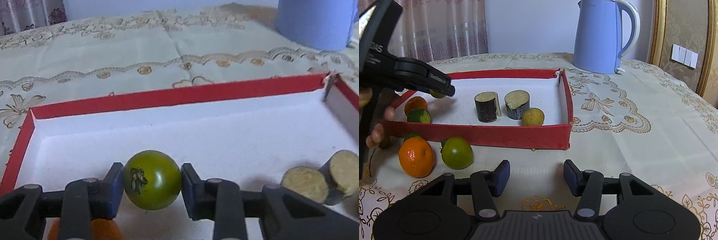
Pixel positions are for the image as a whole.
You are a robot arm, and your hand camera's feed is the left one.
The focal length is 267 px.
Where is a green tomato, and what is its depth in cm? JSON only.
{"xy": [152, 180], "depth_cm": 13.1}
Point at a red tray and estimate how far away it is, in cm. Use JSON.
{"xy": [161, 93], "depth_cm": 23.8}
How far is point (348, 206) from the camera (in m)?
0.157
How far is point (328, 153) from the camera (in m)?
0.202
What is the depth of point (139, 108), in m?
0.241
